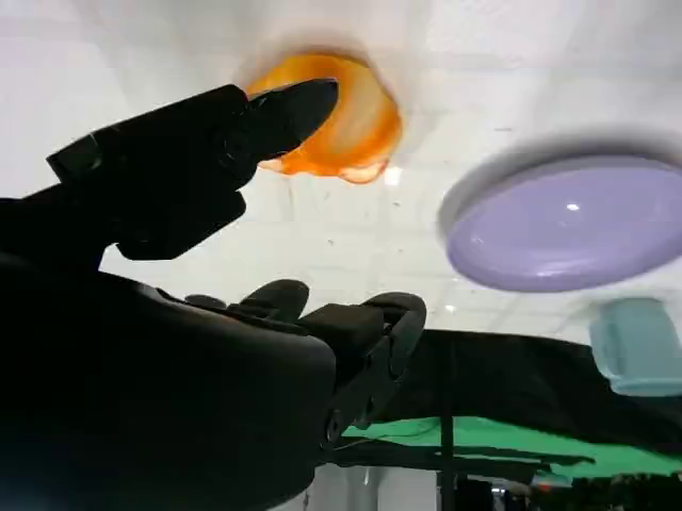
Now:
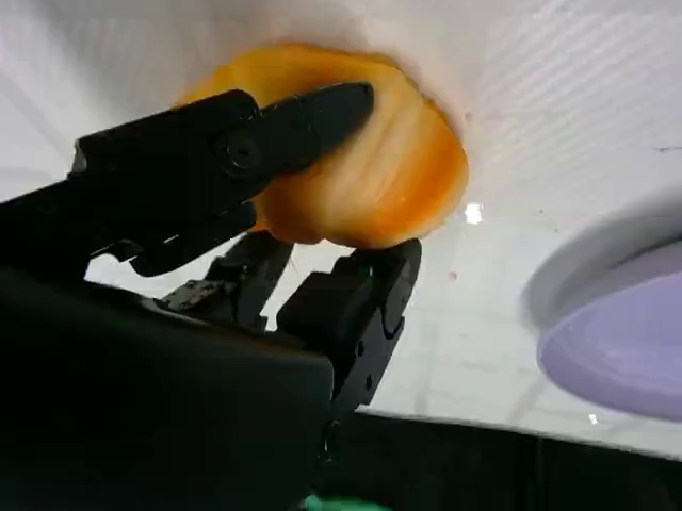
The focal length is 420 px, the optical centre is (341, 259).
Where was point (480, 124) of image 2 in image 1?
[414, 116]
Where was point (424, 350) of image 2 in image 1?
[375, 266]
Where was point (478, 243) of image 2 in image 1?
[412, 182]
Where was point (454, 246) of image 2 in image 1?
[399, 185]
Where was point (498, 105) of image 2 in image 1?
[423, 108]
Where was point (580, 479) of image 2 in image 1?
[482, 375]
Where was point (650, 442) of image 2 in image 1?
[520, 325]
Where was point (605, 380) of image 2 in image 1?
[486, 269]
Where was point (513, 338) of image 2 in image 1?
[432, 248]
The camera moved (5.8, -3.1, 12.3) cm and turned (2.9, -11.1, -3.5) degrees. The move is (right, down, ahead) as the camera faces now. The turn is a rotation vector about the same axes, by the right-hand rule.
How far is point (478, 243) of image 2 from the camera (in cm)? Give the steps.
Match in image 1: (412, 182)
Lens distortion: small
With the camera's turn undone = (412, 182) rotated by (-2.9, 11.1, 3.5) degrees = (503, 207)
Shift in y = 207 - 243 = -36 px
Pixels from centre = 207 - 259 = -52 px
Depth = (focal length · move down - pixels from centre · move ahead) / shift = (420 · (-3.1) - (-52) · 12.3) / (-36) = (-1302 - (-639.6)) / (-36) = -662.4 / (-36) = 18.4 cm
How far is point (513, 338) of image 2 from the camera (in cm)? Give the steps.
Match in image 1: (432, 248)
Lens distortion: small
With the camera's turn undone = (432, 248) rotated by (-2.9, 11.1, 3.5) degrees = (522, 278)
Shift in y = 278 - 338 = -60 px
Pixels from centre = 278 - 259 = 19 px
Depth = (focal length · move down - pixels from centre · move ahead) / shift = (420 · (-3.1) - 19 · 12.3) / (-60) = (-1302 - 233.7) / (-60) = -1535.7 / (-60) = 25.6 cm
